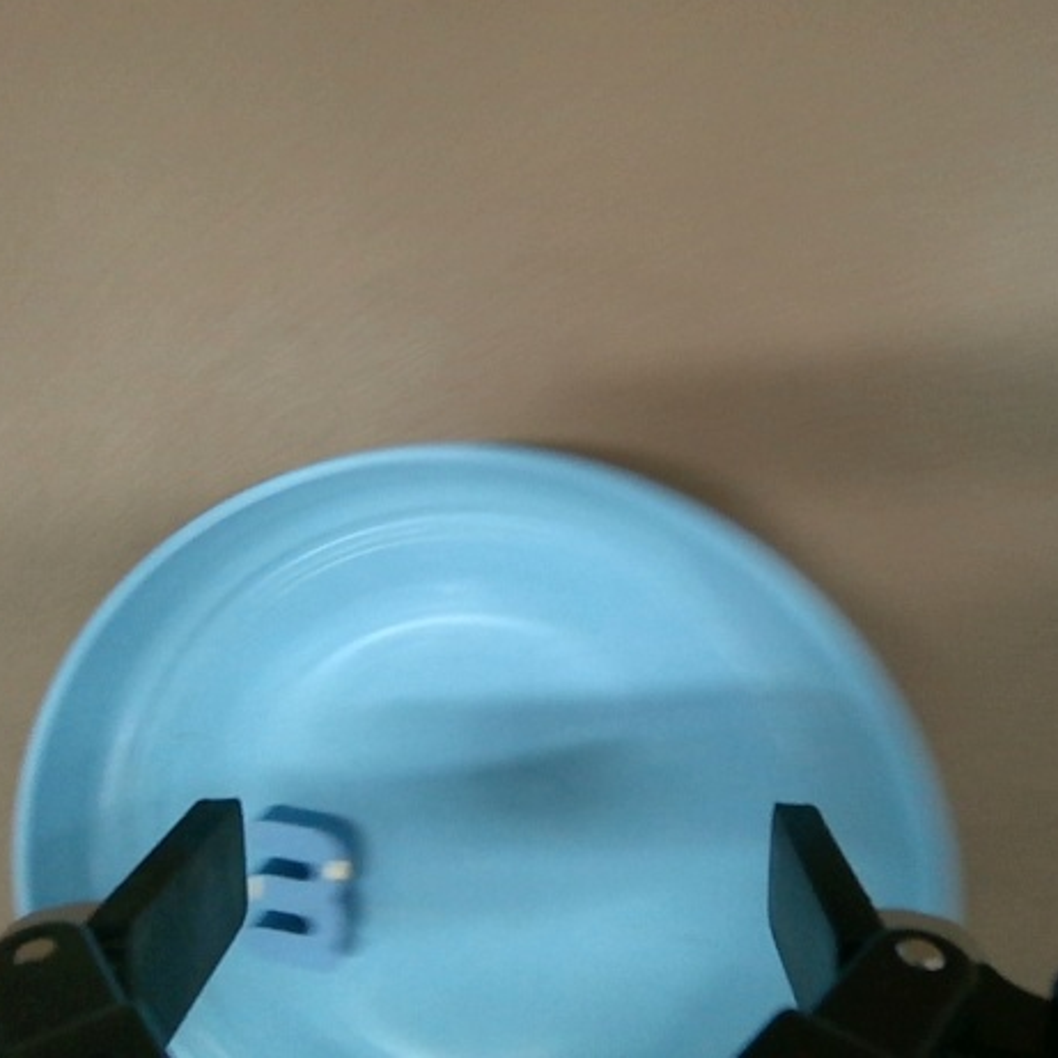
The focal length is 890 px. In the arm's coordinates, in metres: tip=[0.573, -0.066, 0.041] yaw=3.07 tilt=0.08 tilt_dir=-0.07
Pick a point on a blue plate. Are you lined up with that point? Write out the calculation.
Blue plate: pixel (506, 680)
Spot straight below the gripper: (532, 771)
Offset right in the image ~ -0.006 m
Offset up in the image ~ 0.022 m
Image right, in the arm's axes = (cos(yaw), sin(yaw)) = (cos(3.07), sin(3.07)) = (-0.997, 0.072)
Image up, in the arm's axes = (-sin(yaw), cos(yaw)) = (-0.072, -0.997)
Move = offset right * image right + offset up * image up = -0.006 * (-0.997, 0.072) + 0.022 * (-0.072, -0.997) = (0.004, -0.022) m
New position = tip + move = (0.573, -0.066) + (0.004, -0.022) = (0.577, -0.088) m
Length of the move = sqrt(0.004**2 + (-0.022)**2) = 0.022 m
Lined up (within 0.02 m)? 0.022 >= 0.02, so no
